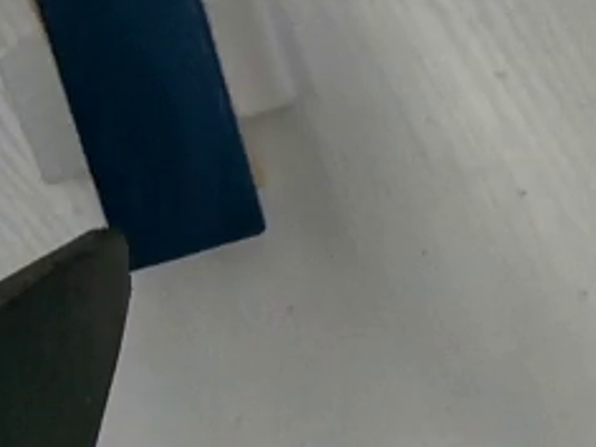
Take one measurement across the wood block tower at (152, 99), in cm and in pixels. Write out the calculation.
True size ≈ 6.0 cm
Endpoints: (34, 145), (286, 48)
Size in pixels = sqrt((286 - 34)^2 + (145 - 48)^2) = 270 px
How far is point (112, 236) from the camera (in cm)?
14.3
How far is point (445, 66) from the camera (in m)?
0.244
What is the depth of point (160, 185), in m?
0.192
